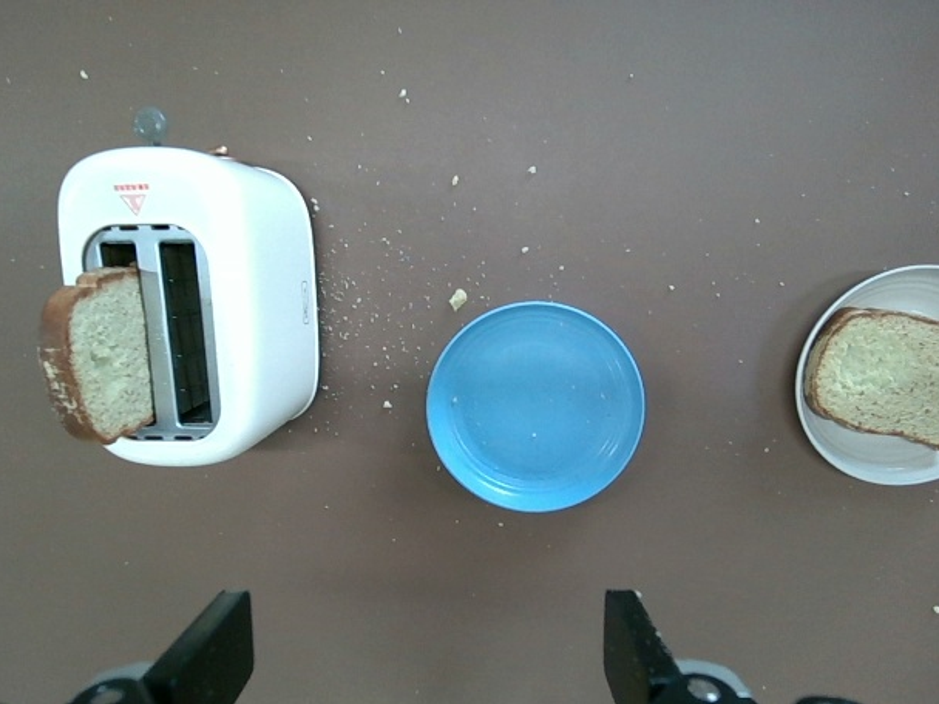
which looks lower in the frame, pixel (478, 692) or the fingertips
In the frame, pixel (478, 692) appears lower than the fingertips.

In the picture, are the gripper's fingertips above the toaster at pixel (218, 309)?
No.

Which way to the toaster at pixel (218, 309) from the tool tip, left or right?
The answer is left.

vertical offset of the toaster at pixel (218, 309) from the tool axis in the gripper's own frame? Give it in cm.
Move 9 centimetres up.

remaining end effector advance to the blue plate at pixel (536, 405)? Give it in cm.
Looks like 40 centimetres.

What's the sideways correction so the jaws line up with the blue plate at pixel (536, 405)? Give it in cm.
About 7 centimetres right.

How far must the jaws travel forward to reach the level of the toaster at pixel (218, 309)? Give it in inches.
About 10 inches.

